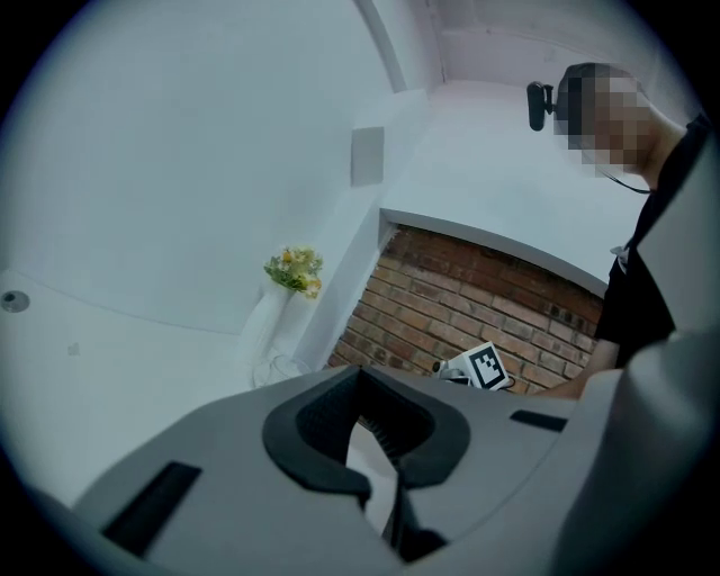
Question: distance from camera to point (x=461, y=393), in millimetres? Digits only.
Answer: 65

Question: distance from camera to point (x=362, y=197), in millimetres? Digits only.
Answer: 604

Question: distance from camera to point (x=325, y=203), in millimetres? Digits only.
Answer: 585

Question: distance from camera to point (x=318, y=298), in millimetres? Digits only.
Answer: 542

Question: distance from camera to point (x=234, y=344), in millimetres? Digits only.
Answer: 418

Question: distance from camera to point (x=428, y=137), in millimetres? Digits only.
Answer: 651

